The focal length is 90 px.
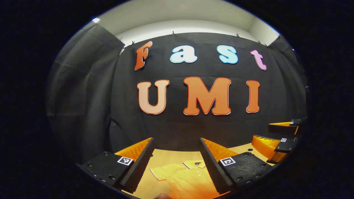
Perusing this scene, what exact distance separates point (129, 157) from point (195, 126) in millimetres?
571

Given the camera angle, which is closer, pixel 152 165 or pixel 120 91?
pixel 152 165

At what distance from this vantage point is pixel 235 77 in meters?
0.510

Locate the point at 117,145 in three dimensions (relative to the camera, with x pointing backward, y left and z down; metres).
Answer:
(-0.636, 0.606, 0.508)

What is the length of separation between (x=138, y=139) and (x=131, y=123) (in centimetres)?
17.2

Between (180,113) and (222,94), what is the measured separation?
0.320 metres

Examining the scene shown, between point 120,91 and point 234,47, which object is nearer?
point 234,47

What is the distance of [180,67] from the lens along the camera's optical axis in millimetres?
589

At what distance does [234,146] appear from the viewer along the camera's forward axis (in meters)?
0.537

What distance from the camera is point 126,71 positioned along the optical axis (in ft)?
2.208

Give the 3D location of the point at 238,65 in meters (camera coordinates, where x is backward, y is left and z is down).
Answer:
(-0.493, -0.458, -0.306)

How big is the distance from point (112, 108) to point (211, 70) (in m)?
0.913

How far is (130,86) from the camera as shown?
67.2cm

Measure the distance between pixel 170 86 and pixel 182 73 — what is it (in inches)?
5.33

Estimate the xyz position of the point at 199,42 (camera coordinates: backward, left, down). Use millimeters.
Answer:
(-546, -179, -535)

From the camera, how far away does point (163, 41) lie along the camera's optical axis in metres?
0.616

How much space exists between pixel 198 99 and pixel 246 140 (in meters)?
0.593

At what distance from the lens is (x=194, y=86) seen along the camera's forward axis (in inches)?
22.22

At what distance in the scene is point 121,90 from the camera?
0.673m

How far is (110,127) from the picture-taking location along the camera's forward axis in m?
0.653
